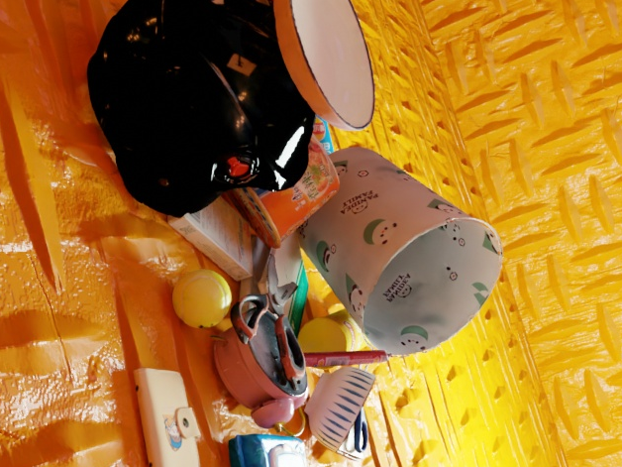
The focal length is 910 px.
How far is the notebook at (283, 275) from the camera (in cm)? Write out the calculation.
Edge pixels: (278, 247), (298, 333)
Physical size ~ 12.1 cm
Size in pixels = sqrt((298 - 278)**2 + (333 - 247)**2) = 88 px
Depth = focal length * physical size / size in pixels = 910 * 12.1 / 88 = 125.1 cm
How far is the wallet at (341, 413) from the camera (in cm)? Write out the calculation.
Edge pixels: (347, 366), (347, 458)
Physical size ~ 13.4 cm
Size in pixels = 458 - 366 = 92 px
Depth = focal length * physical size / size in pixels = 910 * 13.4 / 92 = 132.5 cm
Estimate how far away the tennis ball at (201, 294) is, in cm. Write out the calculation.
Edge pixels: (171, 298), (232, 298)
Physical size ~ 6.6 cm
Size in pixels = 232 - 171 = 61 px
Depth = focal length * physical size / size in pixels = 910 * 6.6 / 61 = 98.5 cm
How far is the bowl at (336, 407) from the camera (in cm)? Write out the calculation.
Edge pixels: (351, 366), (352, 459)
Physical size ~ 12.5 cm
Size in pixels = sqrt((352 - 351)**2 + (459 - 366)**2) = 93 px
Depth = focal length * physical size / size in pixels = 910 * 12.5 / 93 = 122.3 cm
